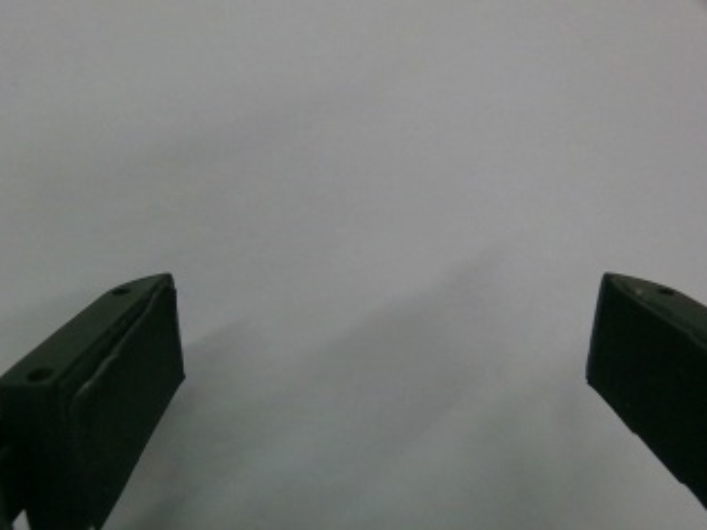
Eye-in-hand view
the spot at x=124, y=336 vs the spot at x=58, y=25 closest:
the spot at x=124, y=336
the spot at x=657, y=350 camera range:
80 mm
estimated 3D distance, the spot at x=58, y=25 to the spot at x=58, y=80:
25 mm
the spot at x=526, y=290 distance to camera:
152 mm
